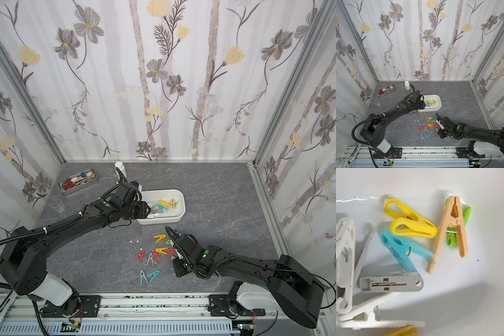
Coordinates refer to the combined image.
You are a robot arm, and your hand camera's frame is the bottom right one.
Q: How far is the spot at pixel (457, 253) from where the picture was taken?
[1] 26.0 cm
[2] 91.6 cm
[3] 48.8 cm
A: [1] 26.0 cm
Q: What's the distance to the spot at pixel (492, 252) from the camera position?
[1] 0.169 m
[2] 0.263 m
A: [2] 0.263 m
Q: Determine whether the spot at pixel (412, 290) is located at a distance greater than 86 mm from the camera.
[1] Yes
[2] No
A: [1] Yes
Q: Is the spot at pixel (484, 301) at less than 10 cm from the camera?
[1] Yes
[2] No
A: [2] No
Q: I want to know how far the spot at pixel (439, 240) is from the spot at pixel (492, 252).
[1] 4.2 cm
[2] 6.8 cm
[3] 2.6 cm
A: [2] 6.8 cm
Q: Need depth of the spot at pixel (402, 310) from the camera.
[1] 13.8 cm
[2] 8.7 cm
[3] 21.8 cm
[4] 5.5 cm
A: [3] 21.8 cm
